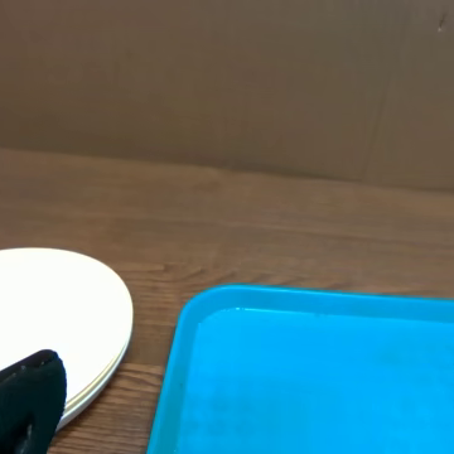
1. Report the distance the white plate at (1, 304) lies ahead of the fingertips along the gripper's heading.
I'd say 19.4cm.
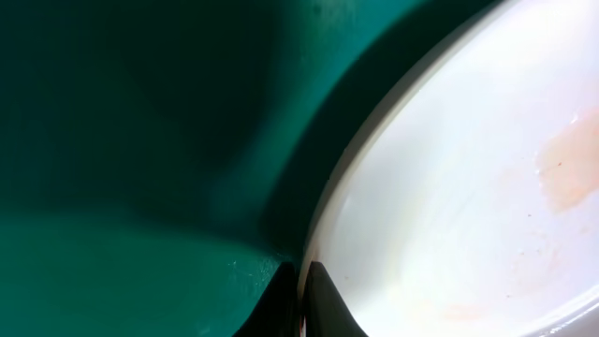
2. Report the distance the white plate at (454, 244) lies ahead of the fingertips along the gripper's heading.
I'd say 1.5cm.
